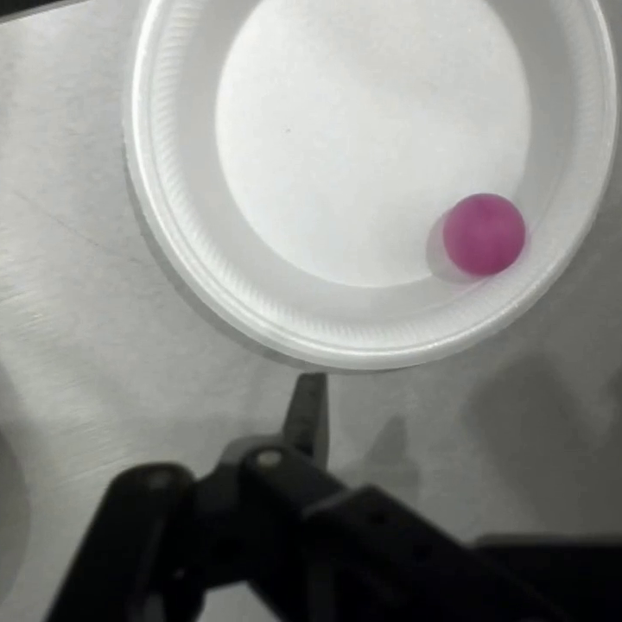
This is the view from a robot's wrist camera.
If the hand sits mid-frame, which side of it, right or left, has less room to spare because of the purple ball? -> right
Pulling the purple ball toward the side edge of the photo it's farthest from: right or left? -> left
